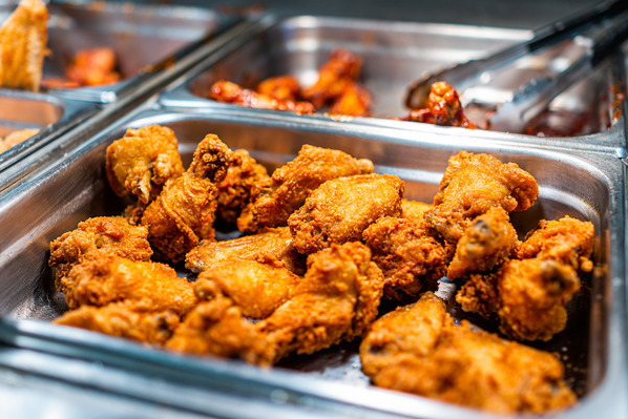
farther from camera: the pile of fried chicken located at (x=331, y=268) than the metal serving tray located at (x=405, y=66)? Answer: no
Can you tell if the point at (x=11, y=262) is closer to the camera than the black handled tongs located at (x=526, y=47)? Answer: yes
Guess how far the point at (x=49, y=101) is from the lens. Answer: 41.7 centimeters
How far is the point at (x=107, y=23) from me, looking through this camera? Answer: 61.0 centimeters
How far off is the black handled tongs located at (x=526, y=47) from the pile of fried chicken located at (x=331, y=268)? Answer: 24.4 centimeters
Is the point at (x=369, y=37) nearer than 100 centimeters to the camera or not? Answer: yes
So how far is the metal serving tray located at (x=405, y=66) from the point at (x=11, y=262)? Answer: 34.8 centimeters
